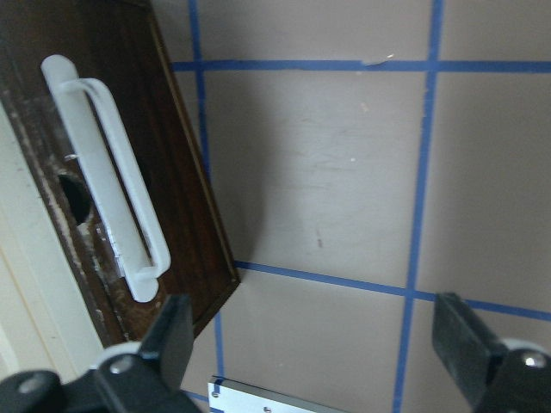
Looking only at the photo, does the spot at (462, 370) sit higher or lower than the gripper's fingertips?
Lower

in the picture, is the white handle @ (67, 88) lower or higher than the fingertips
Higher

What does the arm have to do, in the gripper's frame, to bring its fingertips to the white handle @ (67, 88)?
6.8 in to the left, 3.7 in up, 6.1 in forward

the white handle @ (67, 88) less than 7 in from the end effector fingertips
Nope

